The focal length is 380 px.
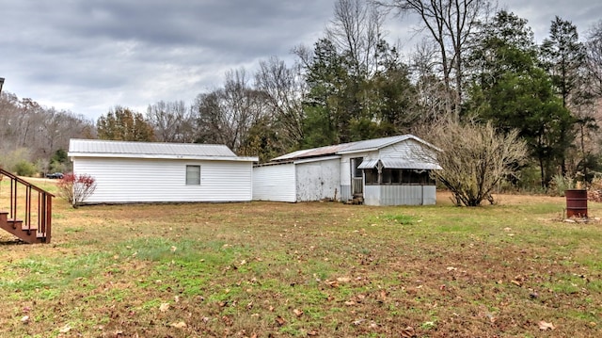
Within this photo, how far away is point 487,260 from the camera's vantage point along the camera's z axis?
5582 mm

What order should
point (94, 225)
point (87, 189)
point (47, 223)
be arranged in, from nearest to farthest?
point (47, 223) → point (94, 225) → point (87, 189)

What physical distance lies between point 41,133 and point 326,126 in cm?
3981

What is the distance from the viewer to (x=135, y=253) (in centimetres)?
580

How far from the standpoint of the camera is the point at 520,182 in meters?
22.9

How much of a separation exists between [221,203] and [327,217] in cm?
802

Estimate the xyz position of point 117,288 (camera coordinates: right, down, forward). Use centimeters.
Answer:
(-199, 129, 416)

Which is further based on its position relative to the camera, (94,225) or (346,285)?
(94,225)

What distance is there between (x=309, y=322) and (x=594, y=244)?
6.01m

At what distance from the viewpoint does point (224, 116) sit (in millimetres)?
37000

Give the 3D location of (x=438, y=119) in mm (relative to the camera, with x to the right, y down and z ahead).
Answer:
(8651, -3130, 24109)

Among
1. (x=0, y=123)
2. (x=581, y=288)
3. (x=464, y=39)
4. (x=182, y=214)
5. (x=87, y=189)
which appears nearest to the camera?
(x=581, y=288)

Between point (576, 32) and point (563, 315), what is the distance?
28.6 meters

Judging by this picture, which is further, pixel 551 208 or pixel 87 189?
pixel 87 189

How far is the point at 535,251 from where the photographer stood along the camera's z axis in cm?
611

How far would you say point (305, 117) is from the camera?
31438mm

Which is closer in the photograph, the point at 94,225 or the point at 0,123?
the point at 94,225

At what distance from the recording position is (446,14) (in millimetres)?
26312

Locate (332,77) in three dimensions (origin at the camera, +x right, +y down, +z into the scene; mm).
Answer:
(2512, -7272, 30609)

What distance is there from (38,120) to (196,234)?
51817 millimetres

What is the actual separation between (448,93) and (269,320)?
24045 mm

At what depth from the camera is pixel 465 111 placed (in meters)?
25.5

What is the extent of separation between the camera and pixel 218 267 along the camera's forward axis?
4992 millimetres
